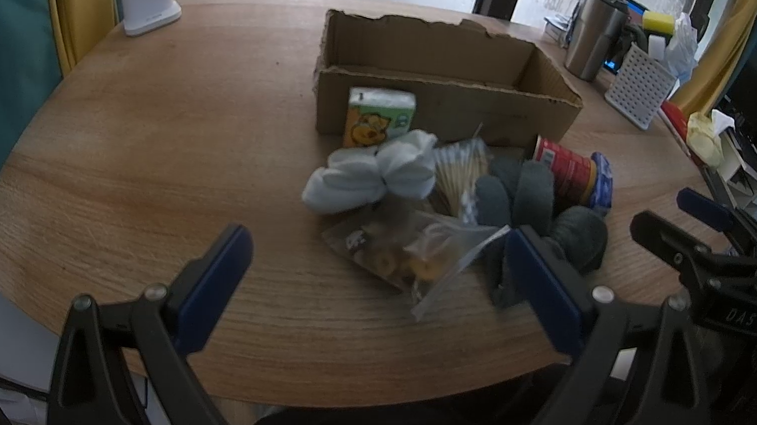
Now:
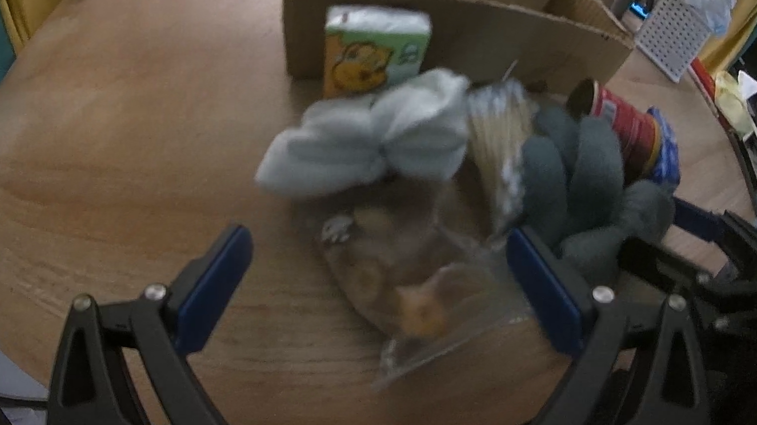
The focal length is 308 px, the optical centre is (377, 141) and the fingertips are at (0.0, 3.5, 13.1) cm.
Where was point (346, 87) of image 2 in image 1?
[359, 141]
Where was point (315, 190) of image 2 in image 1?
[341, 206]
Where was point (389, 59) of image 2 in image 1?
[388, 124]
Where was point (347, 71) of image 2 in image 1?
[361, 131]
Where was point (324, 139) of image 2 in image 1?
[347, 174]
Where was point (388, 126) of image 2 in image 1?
[387, 167]
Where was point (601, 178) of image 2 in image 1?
[535, 203]
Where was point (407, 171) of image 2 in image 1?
[399, 193]
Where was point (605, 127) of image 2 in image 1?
[543, 168]
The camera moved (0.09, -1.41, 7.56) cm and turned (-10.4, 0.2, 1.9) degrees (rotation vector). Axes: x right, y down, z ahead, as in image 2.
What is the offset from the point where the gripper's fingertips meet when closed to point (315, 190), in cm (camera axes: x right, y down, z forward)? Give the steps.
In image 1: (341, 206)
Lens distortion: small
Without the rotation = (341, 206) rotated by (10.4, -0.2, -1.9) degrees = (342, 150)
Parallax in y = 150 - 190 = -40 px
Pixels from centre = 150 - 141 = 9 px
Depth = (focal length * move down - pixels from centre * move ahead) / parallax = (308 * (-1.41) - 9 * 7.56) / (-40) = (-434.28 - 68.04) / (-40) = -502.32 / (-40) = 12.6 cm
Right of the camera = (x - centre x) * depth / focal length = (315 - 377) * 12.6 / 308 = -2.5 cm
Down from the camera = (y - centre y) * depth / focal length = (190 - 141) * 12.6 / 308 = 2.0 cm
Offset = (right, down, depth) - fingertips = (-2.5, 2.0, 12.6) - (0.0, 3.5, 13.1) = (-2.5, -1.5, -0.5) cm
Would closing now pinch that exact spot? maybe
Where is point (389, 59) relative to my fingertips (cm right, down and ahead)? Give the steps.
In image 1: (388, 124)
Lens distortion: small
Without the rotation = (388, 124) rotated by (10.4, -0.2, -1.9) degrees = (386, 66)
Parallax in y = 66 - 59 = 7 px, too small to triangulate
Depth ~ 13.6 cm
Right of the camera = (x - centre x) * depth / focal length = (389 - 377) * 13.6 / 308 = 0.5 cm
Down from the camera = (y - centre y) * depth / focal length = (59 - 141) * 13.6 / 308 = -3.6 cm
Offset = (right, down, depth) - fingertips = (0.5, -3.6, 13.6) - (0.0, 3.5, 13.1) = (0.5, -7.1, 0.5) cm
Would closing now pinch that exact spot? no
